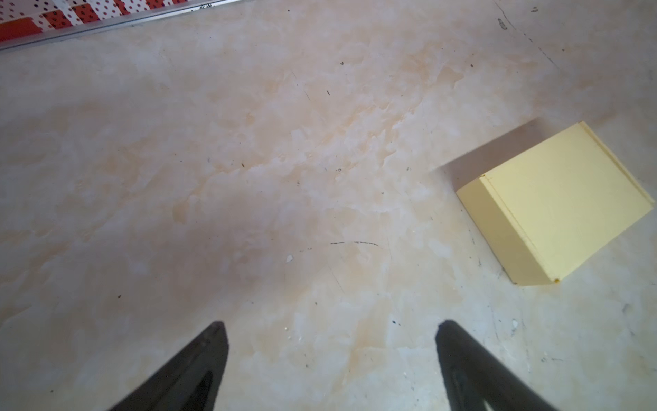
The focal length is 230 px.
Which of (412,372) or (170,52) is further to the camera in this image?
(170,52)

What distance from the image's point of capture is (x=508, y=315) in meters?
0.223

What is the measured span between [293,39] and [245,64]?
7.0 cm

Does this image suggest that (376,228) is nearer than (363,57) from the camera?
Yes

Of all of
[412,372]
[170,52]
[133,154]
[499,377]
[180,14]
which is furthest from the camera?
[180,14]

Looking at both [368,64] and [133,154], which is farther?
[368,64]

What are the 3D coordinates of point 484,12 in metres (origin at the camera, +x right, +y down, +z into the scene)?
(0.237, -0.274, 0.346)

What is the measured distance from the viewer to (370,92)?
0.285 metres

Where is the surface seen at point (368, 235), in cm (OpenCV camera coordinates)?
(4.0, 2.8, 23.4)

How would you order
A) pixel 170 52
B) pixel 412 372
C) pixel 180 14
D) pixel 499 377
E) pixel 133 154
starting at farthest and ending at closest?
pixel 180 14
pixel 170 52
pixel 133 154
pixel 412 372
pixel 499 377

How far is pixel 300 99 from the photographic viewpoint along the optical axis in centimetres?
27.4

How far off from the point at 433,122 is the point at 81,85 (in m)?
0.395

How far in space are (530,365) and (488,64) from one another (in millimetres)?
338

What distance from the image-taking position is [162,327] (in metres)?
0.198

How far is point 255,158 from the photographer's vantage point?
0.248m

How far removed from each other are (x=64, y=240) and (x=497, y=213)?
0.392 metres

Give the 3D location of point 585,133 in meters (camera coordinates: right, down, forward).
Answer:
(0.277, -0.073, 0.244)

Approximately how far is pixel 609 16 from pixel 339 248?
58.0 cm

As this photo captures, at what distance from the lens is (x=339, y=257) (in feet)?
0.741

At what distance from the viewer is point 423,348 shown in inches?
8.22

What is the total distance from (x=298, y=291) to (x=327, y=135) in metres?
0.156

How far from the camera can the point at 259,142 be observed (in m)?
0.253

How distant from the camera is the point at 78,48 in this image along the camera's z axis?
0.882 ft
